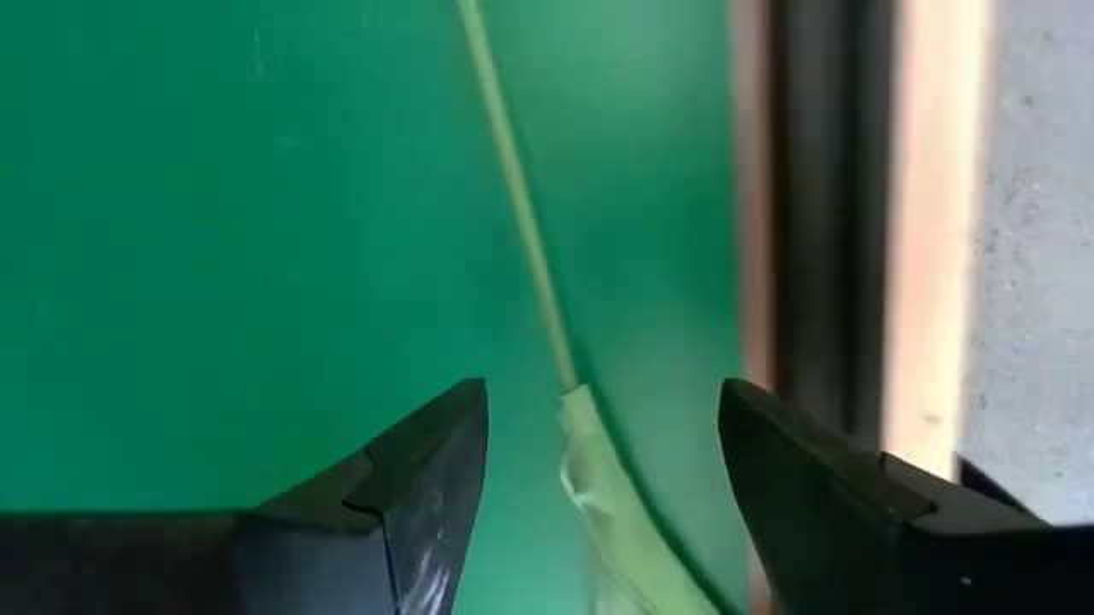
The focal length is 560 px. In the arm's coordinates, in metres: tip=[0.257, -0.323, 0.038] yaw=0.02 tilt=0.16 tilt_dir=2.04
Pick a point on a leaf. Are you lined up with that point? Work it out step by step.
Leaf: pixel (590, 497)
Where the gripper would land: (605, 359)
Offset right in the image ~ -0.004 m
Offset up in the image ~ -0.038 m
Image right, in the arm's axes = (cos(yaw), sin(yaw)) = (cos(0.02), sin(0.02)) = (1.000, 0.020)
Image up, in the arm's axes = (-sin(yaw), cos(yaw)) = (-0.020, 1.000)
Move = offset right * image right + offset up * image up = -0.004 * (1.000, 0.020) + (-0.038) * (-0.020, 1.000) = (-0.003, -0.038) m
Target = tip + move = (0.257, -0.323) + (-0.003, -0.038) = (0.254, -0.361) m
Distance to move = sqrt((-0.003)**2 + (-0.038)**2) = 0.038 m
Lined up (within 0.02 m)? 0.038 >= 0.02, so no
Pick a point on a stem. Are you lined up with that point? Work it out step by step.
Stem: pixel (541, 281)
Where the gripper would land: (605, 359)
Offset right in the image ~ -0.017 m
Offset up in the image ~ 0.019 m
Image right, in the arm's axes = (cos(yaw), sin(yaw)) = (cos(0.02), sin(0.02)) = (1.000, 0.020)
Image up, in the arm's axes = (-sin(yaw), cos(yaw)) = (-0.020, 1.000)
Move = offset right * image right + offset up * image up = -0.017 * (1.000, 0.020) + 0.019 * (-0.020, 1.000) = (-0.017, 0.019) m
Target = tip + move = (0.257, -0.323) + (-0.017, 0.019) = (0.240, -0.304) m
Distance to move = sqrt((-0.017)**2 + 0.019**2) = 0.025 m
Lined up (within 0.02 m)? 0.025 >= 0.02, so no
